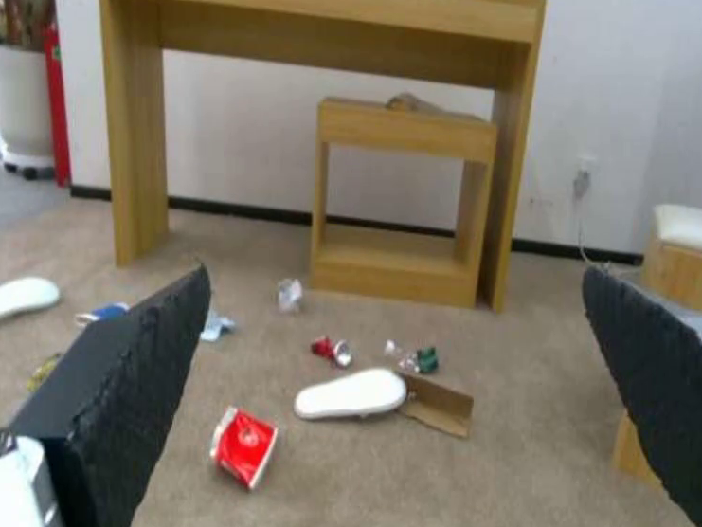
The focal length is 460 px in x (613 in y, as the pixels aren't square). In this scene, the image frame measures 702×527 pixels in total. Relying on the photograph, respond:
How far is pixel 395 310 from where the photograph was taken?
4.952ft

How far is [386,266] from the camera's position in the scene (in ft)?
5.126

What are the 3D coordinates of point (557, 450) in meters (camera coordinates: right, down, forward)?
(0.464, 0.315, 0.999)

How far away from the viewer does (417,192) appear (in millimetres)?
2129

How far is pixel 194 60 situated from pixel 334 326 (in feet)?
4.098

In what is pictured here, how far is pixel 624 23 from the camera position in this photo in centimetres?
193.0

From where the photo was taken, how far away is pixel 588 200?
2.106 m

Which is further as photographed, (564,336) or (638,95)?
(638,95)

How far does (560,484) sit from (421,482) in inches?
11.53

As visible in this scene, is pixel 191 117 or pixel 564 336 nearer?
pixel 564 336

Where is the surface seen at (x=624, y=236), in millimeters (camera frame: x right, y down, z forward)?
(1303, -96, 2131)

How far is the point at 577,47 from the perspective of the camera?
196.7 centimetres

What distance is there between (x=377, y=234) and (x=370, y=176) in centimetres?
35.2

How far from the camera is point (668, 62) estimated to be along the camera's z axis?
1.952 m

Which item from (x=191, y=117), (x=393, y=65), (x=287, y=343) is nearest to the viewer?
(x=287, y=343)

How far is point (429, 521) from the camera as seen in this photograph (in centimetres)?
81.0

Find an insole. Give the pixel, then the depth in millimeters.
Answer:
(351,394), 1029 millimeters

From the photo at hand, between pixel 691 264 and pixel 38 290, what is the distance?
1607mm
